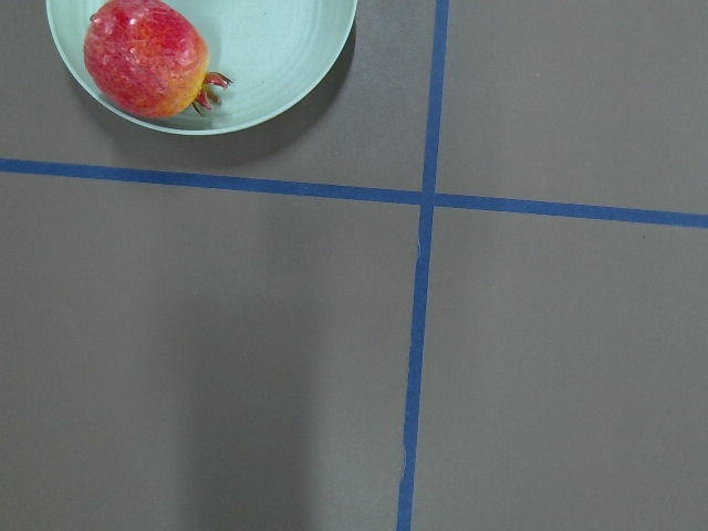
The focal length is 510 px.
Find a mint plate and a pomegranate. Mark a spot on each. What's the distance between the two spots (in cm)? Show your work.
Mint plate: at (278, 56), depth ~ 38.9 cm
Pomegranate: at (147, 58), depth ~ 31.6 cm
Difference across the image ~ 7.6 cm
Depth difference = 38.9 - 31.6 = 7.3 cm
Distance = sqrt(difference across the image**2 + depth difference**2) = sqrt(7.6**2 + 7.3**2) = 10.5 cm
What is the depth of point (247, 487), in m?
0.377
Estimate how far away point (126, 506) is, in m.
0.376
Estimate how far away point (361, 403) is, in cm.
38.1
